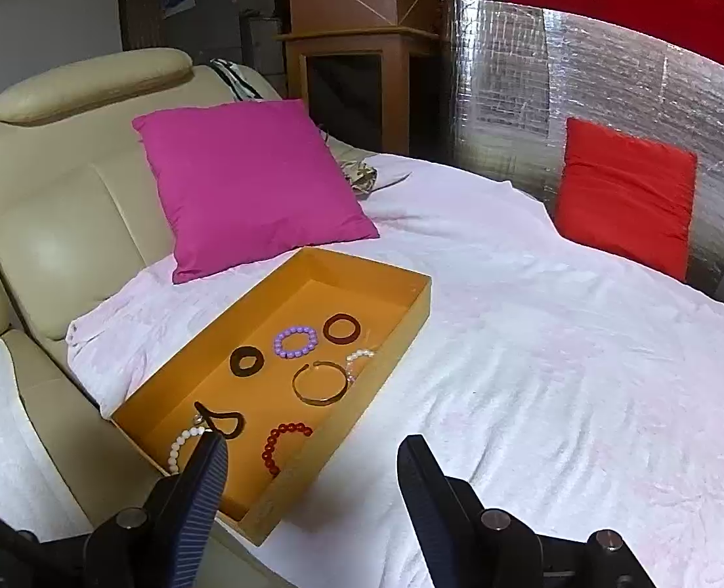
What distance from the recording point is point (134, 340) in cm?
52.9

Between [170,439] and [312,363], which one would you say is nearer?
[170,439]

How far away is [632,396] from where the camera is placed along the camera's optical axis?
1.388ft

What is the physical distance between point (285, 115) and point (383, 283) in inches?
18.73

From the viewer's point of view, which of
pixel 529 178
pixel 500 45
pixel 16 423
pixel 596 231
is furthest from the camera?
pixel 529 178

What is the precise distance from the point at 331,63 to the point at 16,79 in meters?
3.608

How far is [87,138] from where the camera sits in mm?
665

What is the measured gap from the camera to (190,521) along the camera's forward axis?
0.075m

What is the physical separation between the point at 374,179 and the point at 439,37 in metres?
0.647

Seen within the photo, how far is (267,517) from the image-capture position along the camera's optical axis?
29.6cm

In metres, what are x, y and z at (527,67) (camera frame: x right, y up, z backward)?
(0.505, 0.672, -0.990)

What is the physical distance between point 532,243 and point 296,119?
1.815 ft

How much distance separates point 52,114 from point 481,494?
984mm

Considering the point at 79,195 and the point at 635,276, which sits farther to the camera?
the point at 635,276

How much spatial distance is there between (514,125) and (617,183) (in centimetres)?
37.2

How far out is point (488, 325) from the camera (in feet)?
1.799

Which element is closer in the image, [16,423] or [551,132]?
[16,423]

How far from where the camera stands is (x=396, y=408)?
0.421m

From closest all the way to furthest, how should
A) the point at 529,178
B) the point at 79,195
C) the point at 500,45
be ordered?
the point at 79,195
the point at 500,45
the point at 529,178

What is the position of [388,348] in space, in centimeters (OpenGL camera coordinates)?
(2.9, -5.8, -43.2)

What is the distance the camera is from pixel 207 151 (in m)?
0.669

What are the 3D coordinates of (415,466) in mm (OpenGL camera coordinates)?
(15, -45, -99)

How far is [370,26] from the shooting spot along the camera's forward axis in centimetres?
96.6
